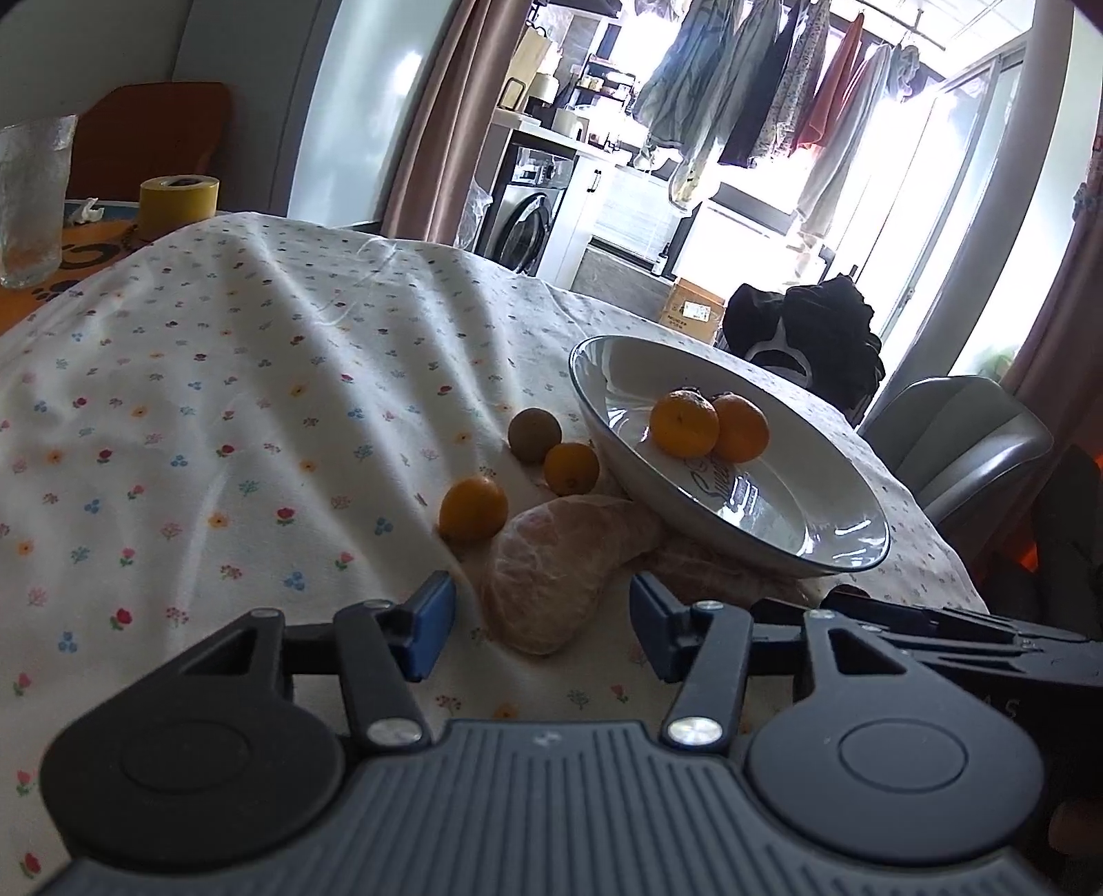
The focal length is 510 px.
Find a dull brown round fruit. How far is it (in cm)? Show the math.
Pixel: (534, 433)
Edges: (514, 455), (551, 414)
Apparent size = √((551 − 514)² + (455 − 414)²) = 55 px
Actual size ≈ 2.6 cm
Depth = focal length × actual size ÷ apparent size = 510 × 2.6 ÷ 55 = 24.1 cm
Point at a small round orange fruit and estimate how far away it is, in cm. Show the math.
Pixel: (473, 506)
Edges: (444, 540), (498, 485)
Apparent size = √((498 − 444)² + (540 − 485)²) = 77 px
Actual size ≈ 2.9 cm
Depth = focal length × actual size ÷ apparent size = 510 × 2.9 ÷ 77 = 19.2 cm
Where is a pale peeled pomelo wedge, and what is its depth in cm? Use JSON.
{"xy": [551, 572], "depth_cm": 17.0}
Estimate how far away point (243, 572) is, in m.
0.144
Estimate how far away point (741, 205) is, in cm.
230.4
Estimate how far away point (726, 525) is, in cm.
18.3
